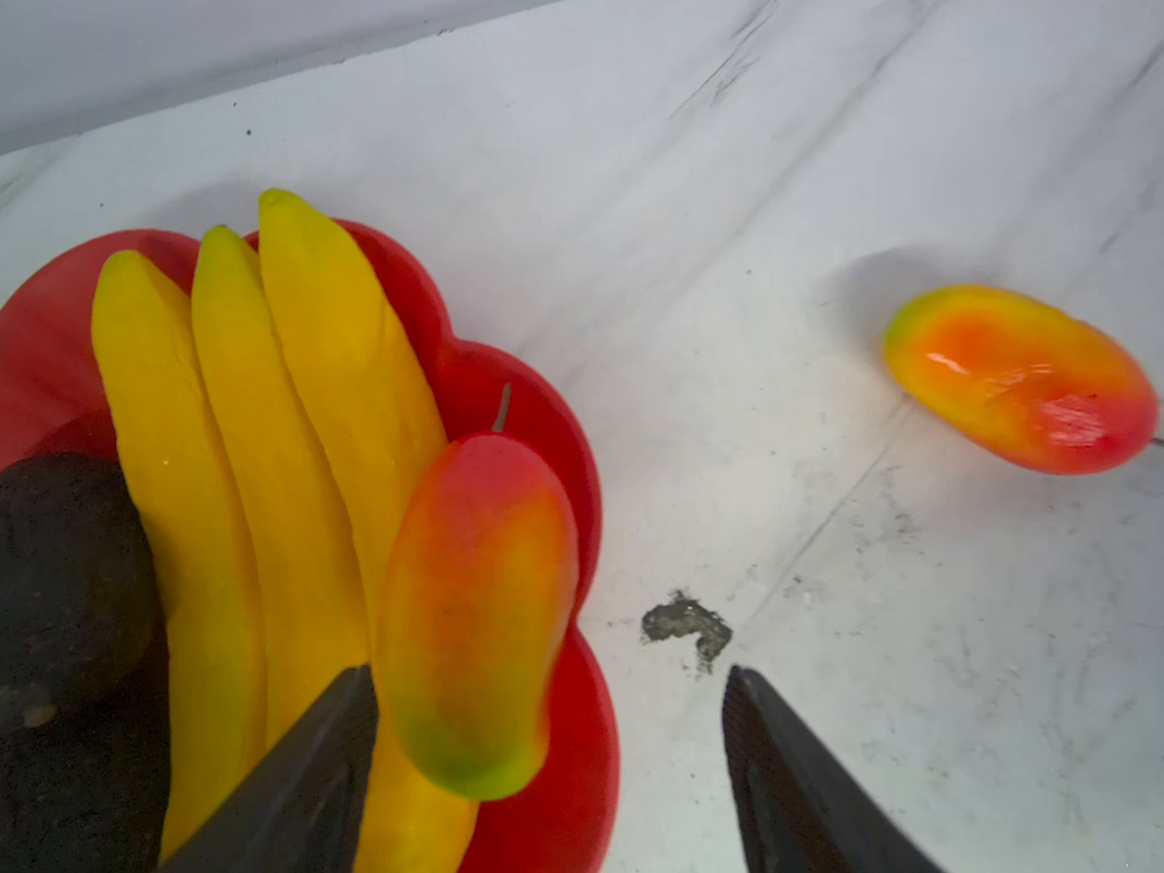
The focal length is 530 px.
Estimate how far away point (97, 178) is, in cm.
25.0
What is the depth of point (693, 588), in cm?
19.7
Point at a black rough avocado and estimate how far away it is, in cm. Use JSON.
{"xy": [54, 608], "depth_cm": 14.4}
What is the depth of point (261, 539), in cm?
16.9
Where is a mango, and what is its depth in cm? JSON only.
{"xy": [1038, 388], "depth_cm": 16.8}
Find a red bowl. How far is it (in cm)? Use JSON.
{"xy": [16, 408], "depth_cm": 18.4}
